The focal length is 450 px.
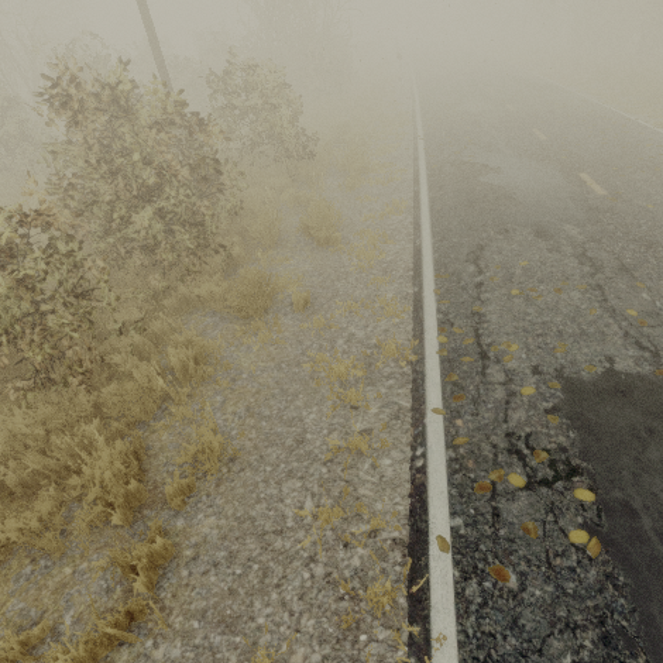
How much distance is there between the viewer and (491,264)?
22.9ft

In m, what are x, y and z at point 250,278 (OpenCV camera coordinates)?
(-1.11, -0.75, 6.48)

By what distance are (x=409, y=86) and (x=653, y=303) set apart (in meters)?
25.7

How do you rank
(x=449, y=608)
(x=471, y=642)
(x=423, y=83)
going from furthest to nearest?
(x=423, y=83) → (x=449, y=608) → (x=471, y=642)

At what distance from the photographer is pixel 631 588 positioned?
2.94m

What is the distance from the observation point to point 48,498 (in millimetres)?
4553

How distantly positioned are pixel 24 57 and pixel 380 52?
107 feet

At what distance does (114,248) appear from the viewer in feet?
26.2

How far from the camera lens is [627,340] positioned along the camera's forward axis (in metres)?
4.98

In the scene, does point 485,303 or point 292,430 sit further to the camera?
point 485,303

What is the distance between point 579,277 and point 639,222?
249 centimetres

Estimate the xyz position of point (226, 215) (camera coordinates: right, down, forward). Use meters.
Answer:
(-2.09, -2.39, 9.43)

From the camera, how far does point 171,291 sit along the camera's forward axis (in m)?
7.52

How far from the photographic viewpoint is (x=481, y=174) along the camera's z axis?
10.8 metres

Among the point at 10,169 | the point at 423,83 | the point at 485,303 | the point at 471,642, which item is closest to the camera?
the point at 471,642

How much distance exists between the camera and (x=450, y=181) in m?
10.7

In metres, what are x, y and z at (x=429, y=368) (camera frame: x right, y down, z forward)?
(1.17, 0.43, 5.21)

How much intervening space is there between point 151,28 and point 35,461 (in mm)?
13211

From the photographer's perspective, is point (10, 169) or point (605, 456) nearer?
point (605, 456)

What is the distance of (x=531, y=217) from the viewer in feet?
27.0

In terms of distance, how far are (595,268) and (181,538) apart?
6349 millimetres

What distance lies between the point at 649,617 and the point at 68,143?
10380mm

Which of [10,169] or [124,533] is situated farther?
[10,169]
